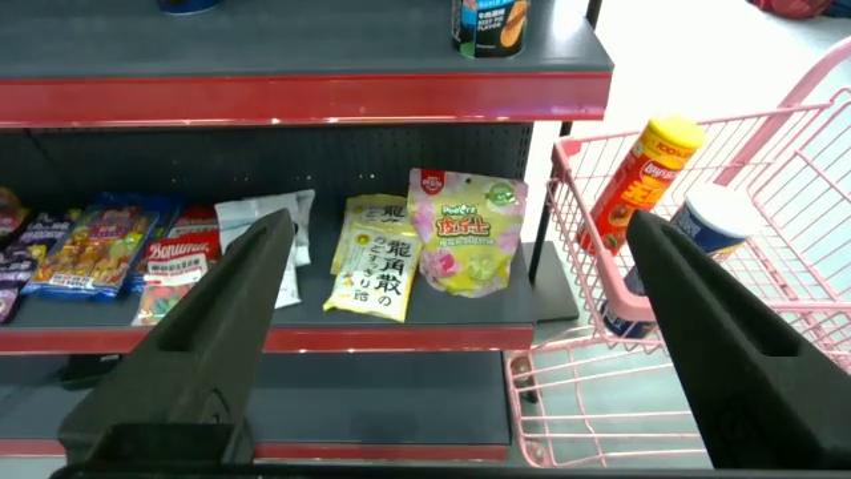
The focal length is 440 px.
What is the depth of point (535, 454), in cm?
93.9
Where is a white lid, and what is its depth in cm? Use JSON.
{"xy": [724, 209], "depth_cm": 41.5}
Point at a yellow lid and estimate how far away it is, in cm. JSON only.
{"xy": [677, 132], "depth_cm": 50.2}
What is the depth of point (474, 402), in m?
1.006
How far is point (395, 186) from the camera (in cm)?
85.4
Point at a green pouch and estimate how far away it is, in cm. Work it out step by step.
Position in the image: (466, 230)
Edge pixels: (416, 228), (518, 242)
Size in the image = sqrt((518 - 416)^2 + (242 - 228)^2) = 103 px
Actual size ≈ 15.4 cm
Distance = focal length * actual size / size in the image = 440 * 15.4 / 103 = 65.8 cm
